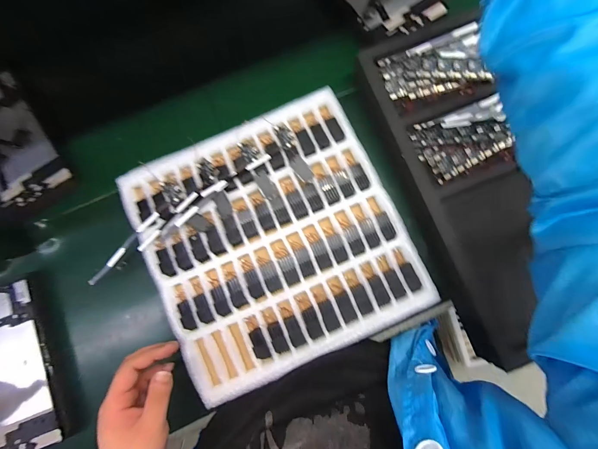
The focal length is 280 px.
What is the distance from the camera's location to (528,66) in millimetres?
229

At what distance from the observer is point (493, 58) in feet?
0.844

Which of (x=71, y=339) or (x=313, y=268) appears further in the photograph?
(x=71, y=339)

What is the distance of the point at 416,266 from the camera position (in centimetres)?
36.9

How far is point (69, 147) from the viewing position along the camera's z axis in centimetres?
46.6

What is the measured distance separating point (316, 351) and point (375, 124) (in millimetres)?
350

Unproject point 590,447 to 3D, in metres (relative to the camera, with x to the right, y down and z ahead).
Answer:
(0.160, 0.122, 0.150)

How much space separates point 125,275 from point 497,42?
23.01 inches

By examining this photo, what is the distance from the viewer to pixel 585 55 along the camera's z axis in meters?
0.199

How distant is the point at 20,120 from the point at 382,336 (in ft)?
2.273

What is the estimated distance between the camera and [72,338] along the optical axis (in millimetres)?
433

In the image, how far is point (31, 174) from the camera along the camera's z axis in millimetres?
436

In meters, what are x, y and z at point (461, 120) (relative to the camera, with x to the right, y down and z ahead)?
(0.238, -0.152, 0.402)

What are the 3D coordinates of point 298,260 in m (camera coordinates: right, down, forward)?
(-0.001, 0.050, 0.377)

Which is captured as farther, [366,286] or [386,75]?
[386,75]

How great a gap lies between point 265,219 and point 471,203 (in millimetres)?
283

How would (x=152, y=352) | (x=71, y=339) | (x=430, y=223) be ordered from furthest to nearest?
(x=71, y=339)
(x=430, y=223)
(x=152, y=352)

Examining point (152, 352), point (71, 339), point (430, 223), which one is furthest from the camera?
point (71, 339)

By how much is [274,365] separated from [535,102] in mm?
391

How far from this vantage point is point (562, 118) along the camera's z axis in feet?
0.705

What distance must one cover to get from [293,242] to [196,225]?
0.457ft

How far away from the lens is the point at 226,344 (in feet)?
1.198
